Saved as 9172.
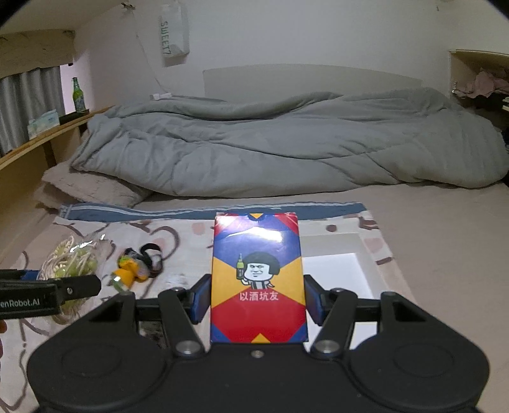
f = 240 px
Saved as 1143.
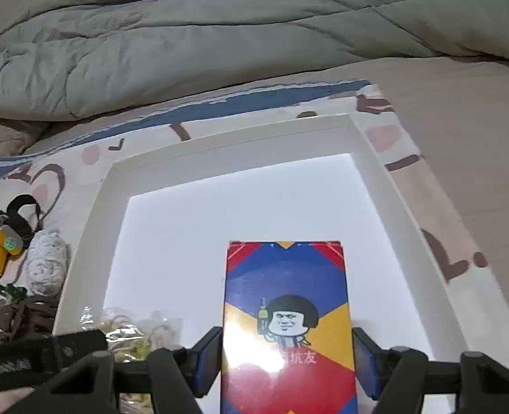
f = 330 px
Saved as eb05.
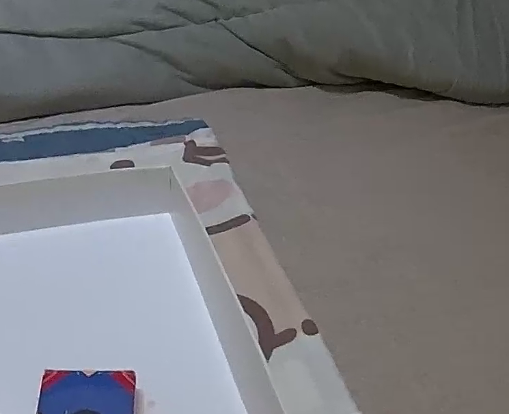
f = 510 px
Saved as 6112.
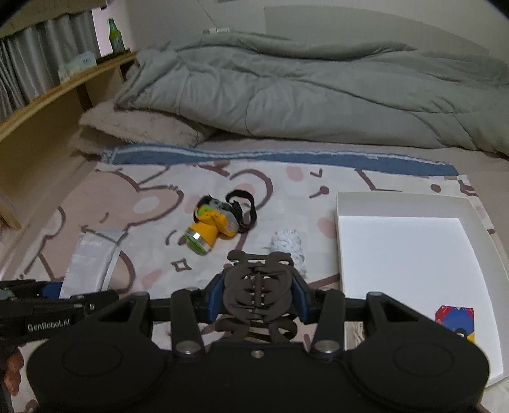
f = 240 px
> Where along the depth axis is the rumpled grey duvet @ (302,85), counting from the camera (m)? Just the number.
0.593
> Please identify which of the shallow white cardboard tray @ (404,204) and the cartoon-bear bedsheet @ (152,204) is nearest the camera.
shallow white cardboard tray
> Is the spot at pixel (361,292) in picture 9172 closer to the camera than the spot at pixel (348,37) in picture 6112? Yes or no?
Yes
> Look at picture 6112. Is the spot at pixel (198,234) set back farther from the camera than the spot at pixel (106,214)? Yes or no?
No
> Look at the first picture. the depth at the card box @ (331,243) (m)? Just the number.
0.461
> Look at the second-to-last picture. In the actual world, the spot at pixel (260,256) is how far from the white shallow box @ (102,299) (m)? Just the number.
0.133
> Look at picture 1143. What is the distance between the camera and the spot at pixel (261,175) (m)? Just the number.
0.366
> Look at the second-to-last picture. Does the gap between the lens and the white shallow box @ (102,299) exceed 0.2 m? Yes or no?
Yes
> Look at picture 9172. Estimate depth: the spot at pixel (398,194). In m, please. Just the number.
0.664
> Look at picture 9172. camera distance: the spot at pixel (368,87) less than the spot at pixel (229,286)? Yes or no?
No
